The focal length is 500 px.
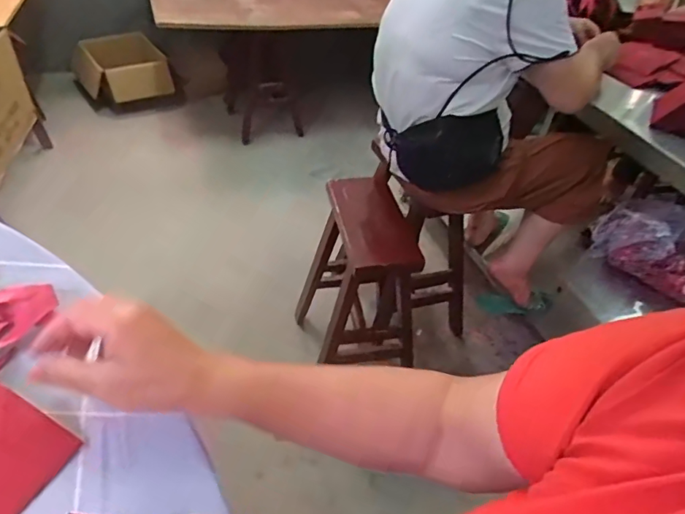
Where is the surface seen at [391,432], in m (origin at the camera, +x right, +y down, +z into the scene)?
(0.037, 0.134, 0.383)

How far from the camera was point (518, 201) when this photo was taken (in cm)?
124.5

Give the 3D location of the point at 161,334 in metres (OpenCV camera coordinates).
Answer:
(-0.131, 0.056, 0.363)

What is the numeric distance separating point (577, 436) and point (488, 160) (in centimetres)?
91.6

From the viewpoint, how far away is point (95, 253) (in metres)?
1.645

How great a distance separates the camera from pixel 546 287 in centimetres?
166.3

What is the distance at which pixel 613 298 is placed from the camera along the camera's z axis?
168.6cm

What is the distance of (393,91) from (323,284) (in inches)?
24.93

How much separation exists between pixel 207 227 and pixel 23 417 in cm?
141.2

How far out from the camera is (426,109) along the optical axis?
1.090 metres

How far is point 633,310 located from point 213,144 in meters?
2.167

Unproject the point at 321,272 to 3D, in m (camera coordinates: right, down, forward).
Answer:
(-0.062, 0.047, 1.488)

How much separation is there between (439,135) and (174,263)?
1.035 metres

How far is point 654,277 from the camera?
65.72 inches

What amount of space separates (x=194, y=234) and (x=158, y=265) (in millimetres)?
159

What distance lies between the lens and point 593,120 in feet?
3.922

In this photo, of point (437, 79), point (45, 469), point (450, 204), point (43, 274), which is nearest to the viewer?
point (45, 469)

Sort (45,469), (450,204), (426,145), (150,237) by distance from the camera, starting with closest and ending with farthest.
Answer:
(45,469) < (426,145) < (450,204) < (150,237)

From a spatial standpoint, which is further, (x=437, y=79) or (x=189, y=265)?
(x=189, y=265)

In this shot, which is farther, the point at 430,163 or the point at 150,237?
the point at 150,237

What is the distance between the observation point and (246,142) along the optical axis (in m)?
2.713

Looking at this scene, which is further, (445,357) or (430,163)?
(445,357)

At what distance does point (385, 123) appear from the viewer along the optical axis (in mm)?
1215
